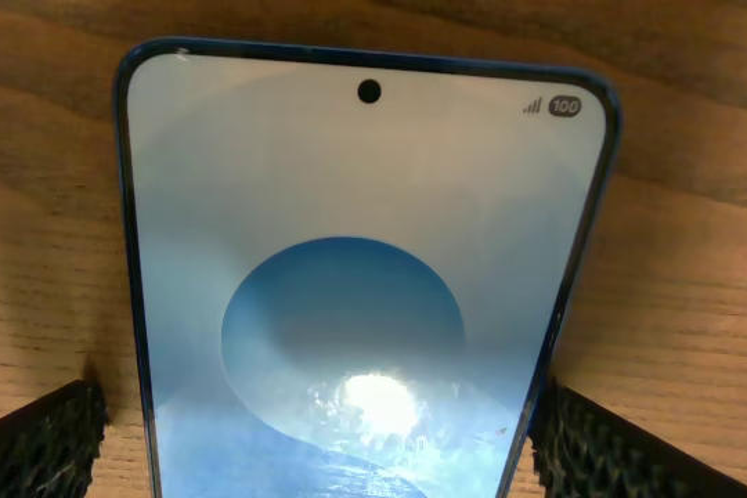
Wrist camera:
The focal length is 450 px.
- shift to point the fingers at the phone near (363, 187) (centimetres; positive means right and down): [0.8, -5.0]
